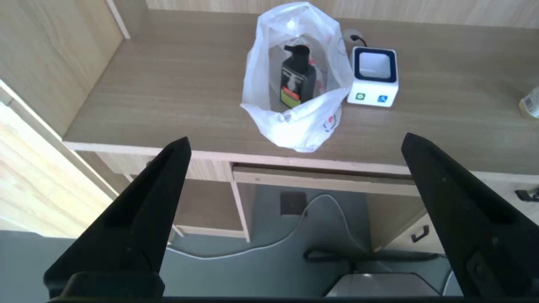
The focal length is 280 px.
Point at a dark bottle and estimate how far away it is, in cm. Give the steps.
Location: (298, 71)
Edge pixels: (281, 76), (315, 76)
Apparent size = 315 - 281 = 34 px
Physical size ≈ 6.2 cm
Depth = focal length * physical size / apparent size = 280 * 6.2 / 34 = 51.1 cm
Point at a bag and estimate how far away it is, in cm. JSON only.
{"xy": [295, 23], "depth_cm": 61.3}
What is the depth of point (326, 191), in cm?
121.4
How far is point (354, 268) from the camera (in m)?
1.039
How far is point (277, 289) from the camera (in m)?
1.006
